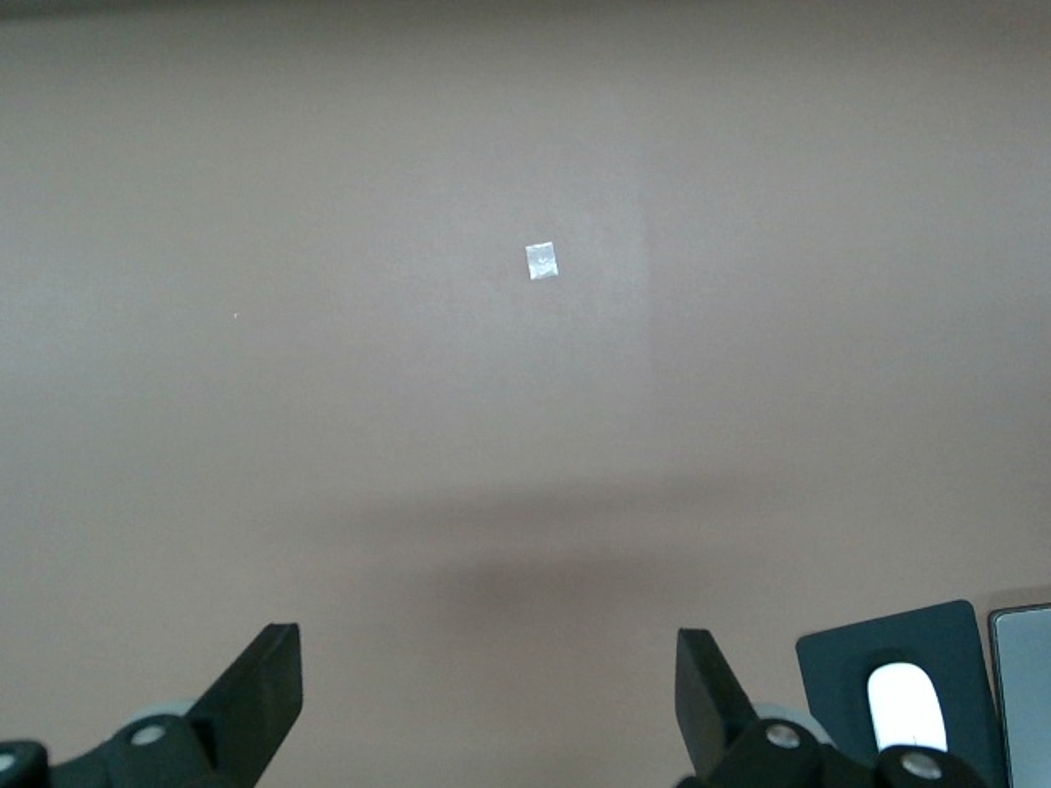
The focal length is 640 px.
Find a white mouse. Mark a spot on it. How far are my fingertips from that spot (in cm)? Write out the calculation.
Where the fingertips would meet: at (490, 641), depth ≈ 16.4 cm
White mouse: at (904, 698), depth ≈ 55.5 cm
Ahead = object depth - fingertip depth = 55.5 - 16.4 = 39.1 cm
Right of the fingertips ≈ 33.9 cm
Down from the fingertips ≈ 20.0 cm
Straight-line distance = sqrt(ahead^2 + right^2 + down^2) = sqrt(39.1^2 + 33.9^2 + 20.0^2) = 55.5 cm
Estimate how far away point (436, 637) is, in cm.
58.2
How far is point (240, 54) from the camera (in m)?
0.553
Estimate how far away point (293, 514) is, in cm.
57.9
